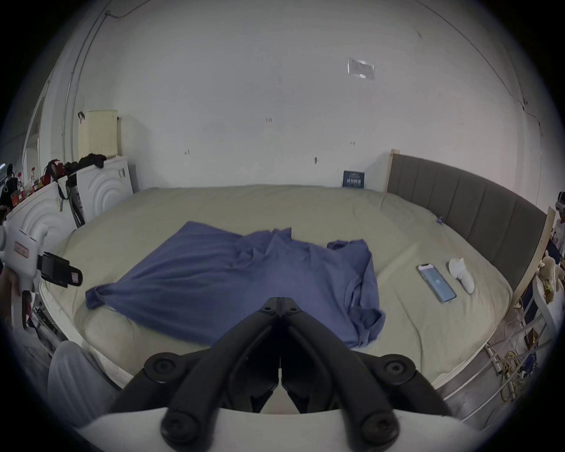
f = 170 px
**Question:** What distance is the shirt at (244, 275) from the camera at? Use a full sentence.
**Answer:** From the viewpoint of this photo, the shirt at (244, 275) is 34.8 centimeters away.

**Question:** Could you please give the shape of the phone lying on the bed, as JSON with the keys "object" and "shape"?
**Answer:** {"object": "phone", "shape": "rectangular"}

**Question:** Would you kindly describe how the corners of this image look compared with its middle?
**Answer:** The corners are black, while the middle is visible and evenly lit.

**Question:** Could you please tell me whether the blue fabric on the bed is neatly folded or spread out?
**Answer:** Spread out and wrinkled

